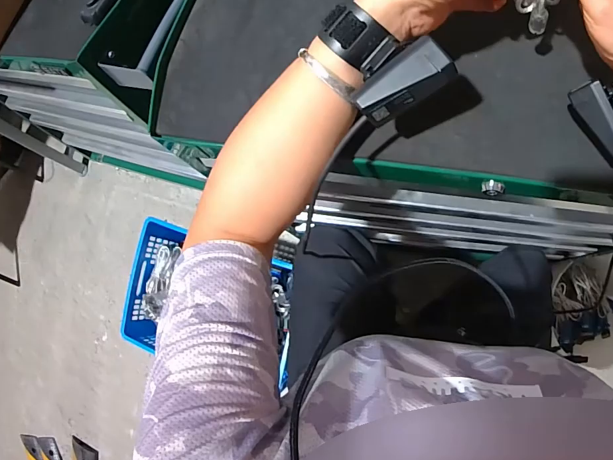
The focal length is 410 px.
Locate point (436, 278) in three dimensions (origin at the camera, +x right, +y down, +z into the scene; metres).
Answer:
(0.335, 0.128, 1.021)

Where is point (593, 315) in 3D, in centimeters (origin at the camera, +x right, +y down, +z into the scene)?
(71.8, 24.6, 84.7)

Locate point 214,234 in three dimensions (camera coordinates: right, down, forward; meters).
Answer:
(-0.072, 0.005, 0.310)

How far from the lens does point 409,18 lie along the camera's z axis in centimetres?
25.2

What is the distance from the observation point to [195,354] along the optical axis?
0.24 m

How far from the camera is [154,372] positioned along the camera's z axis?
24.5 centimetres

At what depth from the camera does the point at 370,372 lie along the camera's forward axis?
0.30m

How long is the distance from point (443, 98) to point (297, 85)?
0.431ft

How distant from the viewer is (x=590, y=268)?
2.889ft

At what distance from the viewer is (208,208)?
0.31m

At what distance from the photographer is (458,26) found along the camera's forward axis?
1.761 ft

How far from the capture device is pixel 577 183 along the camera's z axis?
303 mm

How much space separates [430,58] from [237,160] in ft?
0.51

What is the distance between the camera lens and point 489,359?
12.18 inches
